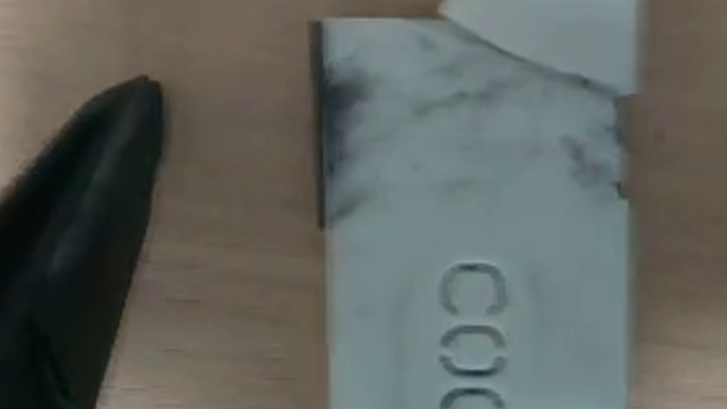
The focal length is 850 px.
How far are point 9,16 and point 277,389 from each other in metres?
0.078

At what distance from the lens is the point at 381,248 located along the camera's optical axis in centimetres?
12.8

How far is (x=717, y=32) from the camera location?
13.9 centimetres

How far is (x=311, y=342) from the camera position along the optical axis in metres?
0.151

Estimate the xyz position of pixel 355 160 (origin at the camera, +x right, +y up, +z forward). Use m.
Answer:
(-0.001, 0.007, 0.128)

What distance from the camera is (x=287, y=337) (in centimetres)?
15.1

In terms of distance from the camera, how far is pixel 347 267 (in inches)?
5.06

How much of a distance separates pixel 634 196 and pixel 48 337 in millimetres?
94

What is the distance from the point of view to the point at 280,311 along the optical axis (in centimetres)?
15.1

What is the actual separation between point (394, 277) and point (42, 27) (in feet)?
0.245

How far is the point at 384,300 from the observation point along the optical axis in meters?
0.127

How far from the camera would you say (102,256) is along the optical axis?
0.101 metres

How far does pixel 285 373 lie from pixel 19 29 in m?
0.074

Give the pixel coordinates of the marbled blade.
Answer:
(472, 326)

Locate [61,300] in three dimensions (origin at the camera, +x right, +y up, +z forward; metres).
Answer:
(-0.030, -0.009, 0.089)
